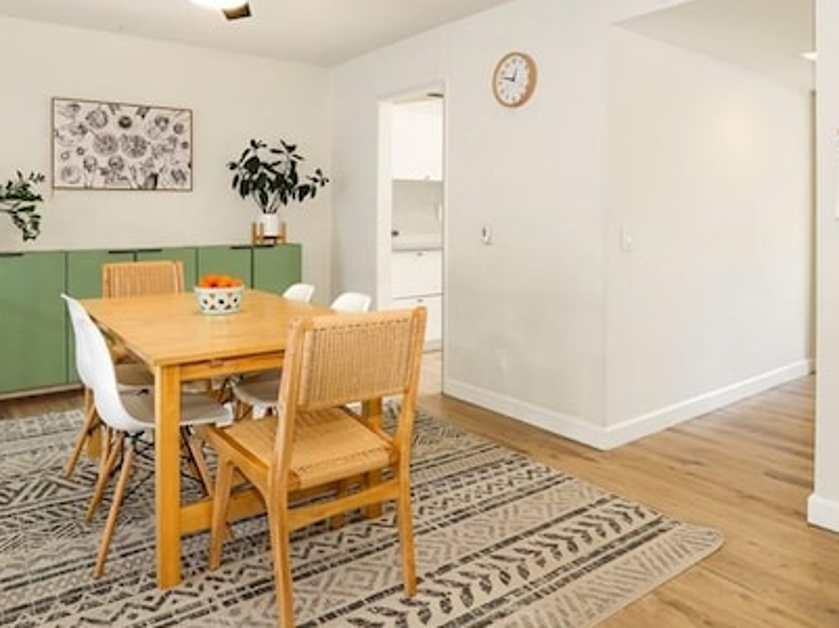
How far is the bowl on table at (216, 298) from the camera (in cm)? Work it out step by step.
Edge pixels: (196, 300), (243, 299)
Real span ≈ 20.1 cm
Span in pixels = sqrt((243 - 196)^2 + (300 - 299)^2) = 47 px
Focal length ≈ 660 px
Distance = focal length * real span / span in pixels = 660 * 20.1 / 47 = 282.3 cm
